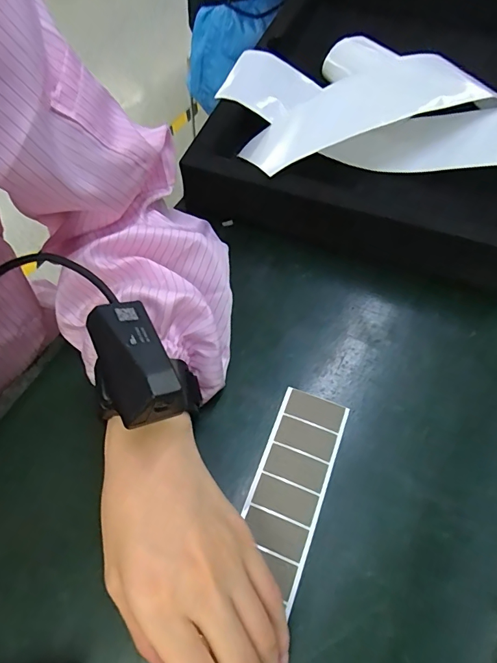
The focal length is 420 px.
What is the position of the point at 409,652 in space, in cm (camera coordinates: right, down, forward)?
(9.0, 18.0, 23.1)

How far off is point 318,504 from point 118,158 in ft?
0.810

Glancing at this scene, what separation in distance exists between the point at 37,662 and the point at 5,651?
2.1cm

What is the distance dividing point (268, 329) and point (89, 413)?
15.0 centimetres

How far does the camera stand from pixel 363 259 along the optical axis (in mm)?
369

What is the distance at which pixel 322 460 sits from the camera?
0.931 feet

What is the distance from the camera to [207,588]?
0.194m

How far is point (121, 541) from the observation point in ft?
0.680

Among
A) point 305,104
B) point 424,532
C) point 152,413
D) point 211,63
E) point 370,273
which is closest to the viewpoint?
point 152,413

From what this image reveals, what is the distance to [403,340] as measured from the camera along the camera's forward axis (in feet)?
1.090

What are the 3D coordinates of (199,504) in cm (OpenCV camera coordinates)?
(-2.7, 9.4, 22.1)

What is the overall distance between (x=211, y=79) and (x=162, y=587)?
93.6 centimetres

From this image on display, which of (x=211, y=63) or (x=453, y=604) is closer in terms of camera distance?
(x=453, y=604)

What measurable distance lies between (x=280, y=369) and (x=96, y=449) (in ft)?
0.469

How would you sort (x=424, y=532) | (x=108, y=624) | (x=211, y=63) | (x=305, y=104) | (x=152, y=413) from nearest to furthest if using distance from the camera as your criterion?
(x=152, y=413) < (x=108, y=624) < (x=424, y=532) < (x=305, y=104) < (x=211, y=63)

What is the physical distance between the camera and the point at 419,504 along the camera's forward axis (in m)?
0.273

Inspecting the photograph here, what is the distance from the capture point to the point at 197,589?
0.629 ft

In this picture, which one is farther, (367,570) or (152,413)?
(367,570)

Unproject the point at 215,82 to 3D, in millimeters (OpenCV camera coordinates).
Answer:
(-69, -506, 875)

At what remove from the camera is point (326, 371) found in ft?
1.043

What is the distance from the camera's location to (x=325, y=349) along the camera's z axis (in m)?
0.329

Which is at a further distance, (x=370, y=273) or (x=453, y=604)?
(x=370, y=273)

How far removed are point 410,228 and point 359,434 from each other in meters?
0.162
